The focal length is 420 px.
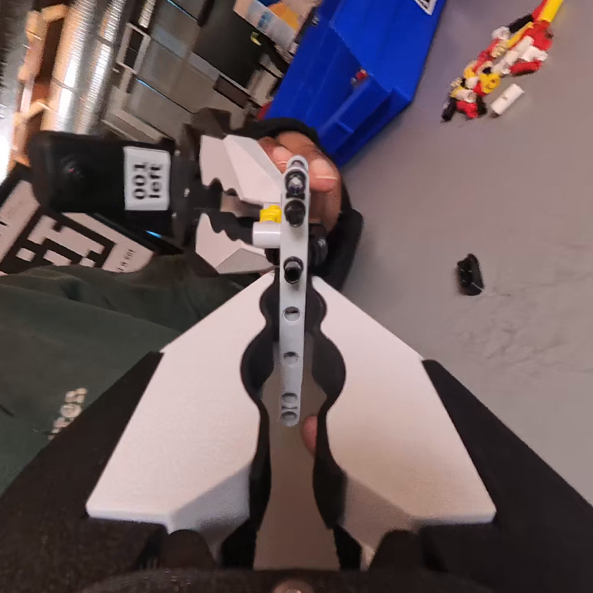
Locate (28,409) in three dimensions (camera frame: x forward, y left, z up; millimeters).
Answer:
(302, 197, -83)

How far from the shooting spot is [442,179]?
287 mm

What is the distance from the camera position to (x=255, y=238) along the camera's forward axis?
12.3cm

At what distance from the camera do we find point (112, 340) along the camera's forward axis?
384mm

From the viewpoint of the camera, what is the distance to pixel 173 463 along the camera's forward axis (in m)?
0.069

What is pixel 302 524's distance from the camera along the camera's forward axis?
0.236 metres

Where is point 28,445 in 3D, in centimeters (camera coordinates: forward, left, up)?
(27.4, 18.0, -10.0)

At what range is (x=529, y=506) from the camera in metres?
0.063

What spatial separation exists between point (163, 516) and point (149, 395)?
0.027 metres

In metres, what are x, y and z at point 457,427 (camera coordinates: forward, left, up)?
(0.077, -0.030, -0.024)

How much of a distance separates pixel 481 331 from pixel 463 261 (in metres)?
0.041

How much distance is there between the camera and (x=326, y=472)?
0.072 m

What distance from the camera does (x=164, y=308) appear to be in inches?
18.16

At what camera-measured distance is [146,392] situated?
8.4cm
